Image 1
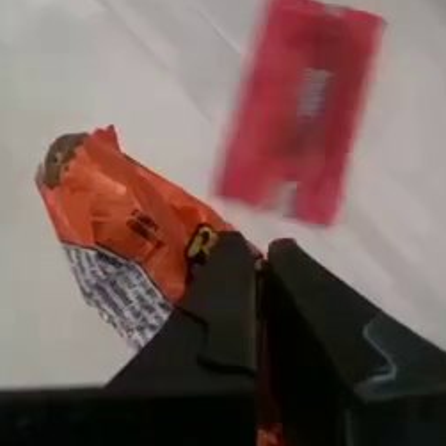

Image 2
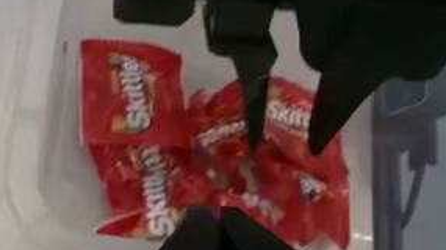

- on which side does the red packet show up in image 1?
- Right
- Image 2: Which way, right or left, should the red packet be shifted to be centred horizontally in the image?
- Right
